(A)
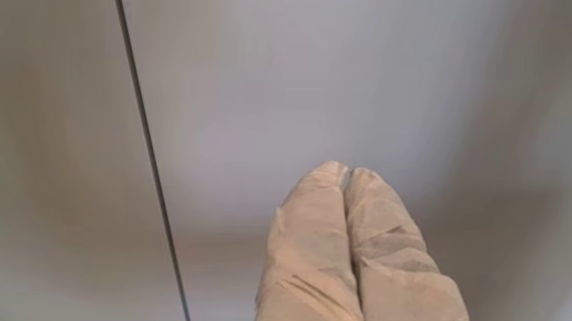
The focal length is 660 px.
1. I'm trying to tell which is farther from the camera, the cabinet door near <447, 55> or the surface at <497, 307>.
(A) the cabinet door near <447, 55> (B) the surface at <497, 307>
B
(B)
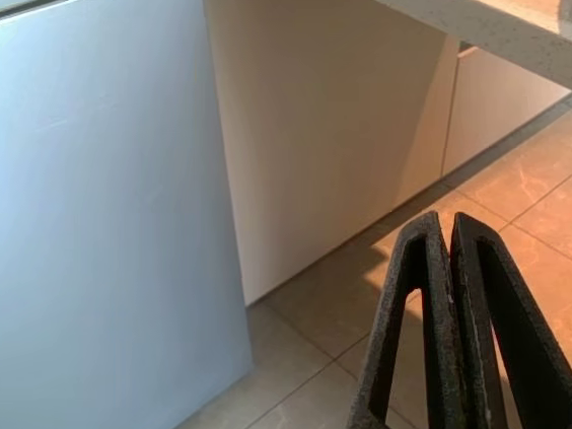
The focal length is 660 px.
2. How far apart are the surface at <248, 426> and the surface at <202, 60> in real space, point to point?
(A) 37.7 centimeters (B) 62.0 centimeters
B
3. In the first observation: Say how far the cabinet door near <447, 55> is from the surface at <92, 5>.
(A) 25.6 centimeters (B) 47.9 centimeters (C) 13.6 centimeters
A
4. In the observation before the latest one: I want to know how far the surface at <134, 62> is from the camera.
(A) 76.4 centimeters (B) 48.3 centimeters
B
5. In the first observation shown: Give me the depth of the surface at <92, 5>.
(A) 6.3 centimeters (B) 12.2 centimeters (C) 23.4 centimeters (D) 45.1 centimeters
D
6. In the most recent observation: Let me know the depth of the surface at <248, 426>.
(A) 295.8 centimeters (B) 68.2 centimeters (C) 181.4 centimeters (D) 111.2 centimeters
D
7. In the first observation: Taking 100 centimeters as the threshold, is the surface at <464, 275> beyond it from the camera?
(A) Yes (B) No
B
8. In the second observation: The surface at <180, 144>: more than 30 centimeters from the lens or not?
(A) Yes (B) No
A
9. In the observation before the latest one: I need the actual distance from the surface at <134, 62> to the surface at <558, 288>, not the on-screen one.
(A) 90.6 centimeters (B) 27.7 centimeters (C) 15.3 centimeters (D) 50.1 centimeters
D
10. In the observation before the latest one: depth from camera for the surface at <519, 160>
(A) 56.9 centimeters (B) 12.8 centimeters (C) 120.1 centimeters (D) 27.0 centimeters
A
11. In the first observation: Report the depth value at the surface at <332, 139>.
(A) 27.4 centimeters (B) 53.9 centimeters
B
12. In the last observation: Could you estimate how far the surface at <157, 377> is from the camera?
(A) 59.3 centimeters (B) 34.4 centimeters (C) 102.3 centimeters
C
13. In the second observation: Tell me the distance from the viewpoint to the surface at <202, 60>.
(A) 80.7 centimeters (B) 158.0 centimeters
A
